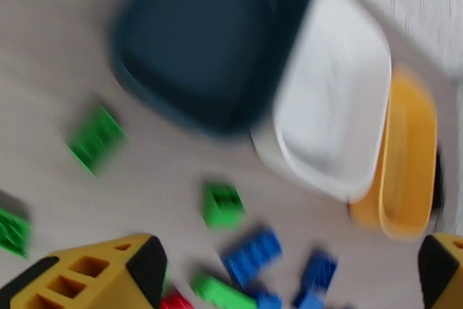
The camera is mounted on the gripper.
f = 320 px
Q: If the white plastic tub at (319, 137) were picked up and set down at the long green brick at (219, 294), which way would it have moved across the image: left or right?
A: left
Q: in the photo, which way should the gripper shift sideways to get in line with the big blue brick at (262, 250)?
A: left
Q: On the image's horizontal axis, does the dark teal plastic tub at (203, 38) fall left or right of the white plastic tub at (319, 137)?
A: left
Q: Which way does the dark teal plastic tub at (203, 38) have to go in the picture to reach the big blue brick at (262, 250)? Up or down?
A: down
